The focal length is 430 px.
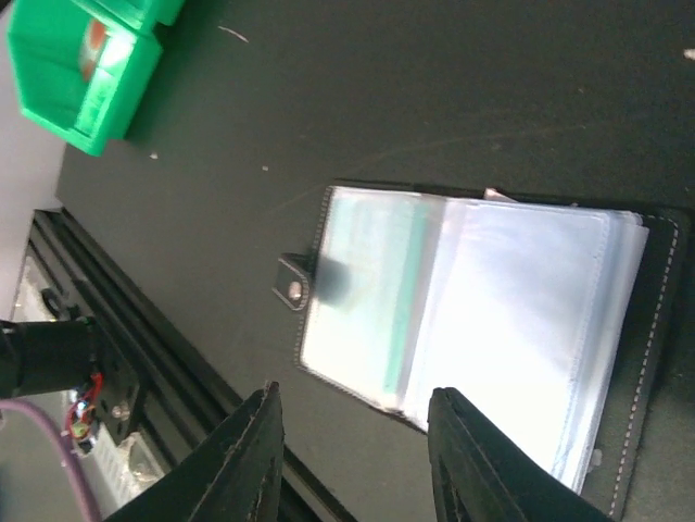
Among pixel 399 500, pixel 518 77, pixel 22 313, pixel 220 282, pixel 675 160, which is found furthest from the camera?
pixel 22 313

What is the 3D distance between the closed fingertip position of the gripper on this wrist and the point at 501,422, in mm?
88

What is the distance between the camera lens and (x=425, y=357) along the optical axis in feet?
0.581

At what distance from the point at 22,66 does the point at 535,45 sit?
465 mm

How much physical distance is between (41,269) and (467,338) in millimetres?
577

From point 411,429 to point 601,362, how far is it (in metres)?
0.085

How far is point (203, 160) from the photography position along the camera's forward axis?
31.7cm

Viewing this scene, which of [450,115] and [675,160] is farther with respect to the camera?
[450,115]

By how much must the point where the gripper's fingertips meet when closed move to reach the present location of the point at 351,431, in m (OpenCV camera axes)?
(0.001, 0.050, 0.114)

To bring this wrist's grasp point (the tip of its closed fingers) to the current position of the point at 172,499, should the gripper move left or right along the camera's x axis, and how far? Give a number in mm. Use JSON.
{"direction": "left", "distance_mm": 25}

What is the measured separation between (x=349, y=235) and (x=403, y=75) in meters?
0.082

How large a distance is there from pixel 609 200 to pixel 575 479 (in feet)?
0.314

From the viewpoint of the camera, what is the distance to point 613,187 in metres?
0.145

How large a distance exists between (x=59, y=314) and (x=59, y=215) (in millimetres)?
181

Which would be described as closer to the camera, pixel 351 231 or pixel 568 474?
pixel 568 474

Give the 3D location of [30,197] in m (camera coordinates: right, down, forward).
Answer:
(-0.432, -0.090, 0.581)

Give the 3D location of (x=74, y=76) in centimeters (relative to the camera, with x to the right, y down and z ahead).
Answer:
(-28.4, -19.6, 44.4)

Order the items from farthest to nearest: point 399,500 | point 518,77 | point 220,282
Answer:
point 220,282 → point 399,500 → point 518,77

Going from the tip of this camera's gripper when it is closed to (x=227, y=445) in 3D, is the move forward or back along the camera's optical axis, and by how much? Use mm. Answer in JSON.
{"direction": "back", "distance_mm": 27}

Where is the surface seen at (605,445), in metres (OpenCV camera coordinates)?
(0.088, 0.061, 0.140)

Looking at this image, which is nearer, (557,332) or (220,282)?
(557,332)

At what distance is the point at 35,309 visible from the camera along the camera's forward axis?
1.802 ft

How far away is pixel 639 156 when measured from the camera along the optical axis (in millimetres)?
140

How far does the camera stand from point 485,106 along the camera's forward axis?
0.578 feet

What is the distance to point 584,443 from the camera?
14.2 cm

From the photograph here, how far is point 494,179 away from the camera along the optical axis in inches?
6.77

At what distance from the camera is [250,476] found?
66 mm
